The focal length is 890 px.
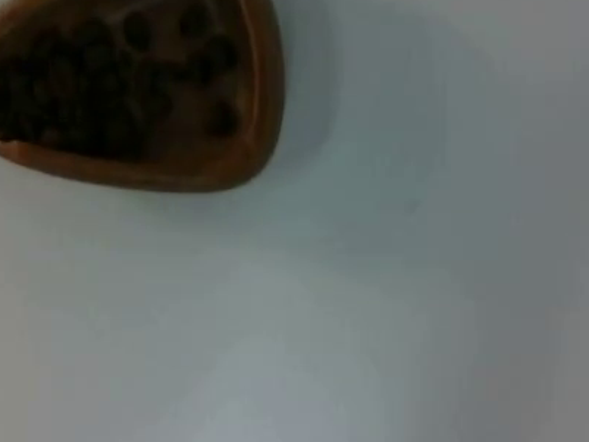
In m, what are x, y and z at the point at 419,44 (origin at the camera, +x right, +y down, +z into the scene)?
(0.036, -0.051, 0.269)

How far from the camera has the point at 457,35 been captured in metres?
0.269

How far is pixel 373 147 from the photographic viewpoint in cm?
27.0

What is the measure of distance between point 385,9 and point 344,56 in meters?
0.017

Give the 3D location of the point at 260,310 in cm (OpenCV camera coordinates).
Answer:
(-1.0, 2.7, 27.2)

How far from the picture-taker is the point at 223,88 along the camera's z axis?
256mm

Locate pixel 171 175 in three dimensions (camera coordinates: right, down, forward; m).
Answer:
(-0.034, -0.013, 0.247)

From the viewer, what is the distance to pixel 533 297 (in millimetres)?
275

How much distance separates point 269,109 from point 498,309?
94mm

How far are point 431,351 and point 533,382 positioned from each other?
3.2 centimetres

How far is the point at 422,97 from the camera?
0.270 meters

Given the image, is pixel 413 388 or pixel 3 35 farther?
pixel 413 388

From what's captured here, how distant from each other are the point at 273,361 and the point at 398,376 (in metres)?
0.039

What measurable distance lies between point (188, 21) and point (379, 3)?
5.6cm

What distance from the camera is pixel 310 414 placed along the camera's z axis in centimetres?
27.4

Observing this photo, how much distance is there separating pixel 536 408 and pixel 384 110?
0.102 meters

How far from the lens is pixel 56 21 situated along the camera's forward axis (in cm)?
24.6

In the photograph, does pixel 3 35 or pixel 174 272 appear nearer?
pixel 3 35

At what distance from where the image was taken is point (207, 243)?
27.0cm

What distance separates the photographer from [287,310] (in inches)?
10.71

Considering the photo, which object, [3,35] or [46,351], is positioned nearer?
[3,35]
